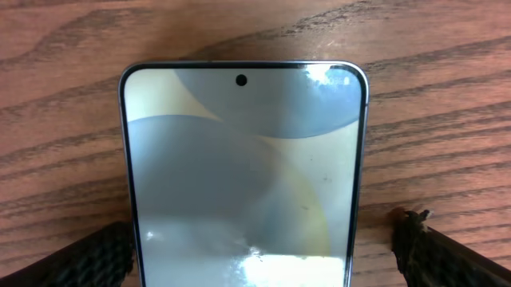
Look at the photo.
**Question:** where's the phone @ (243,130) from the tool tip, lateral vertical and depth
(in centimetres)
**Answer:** left: 0.3 / up: 4.1 / forward: 0.3

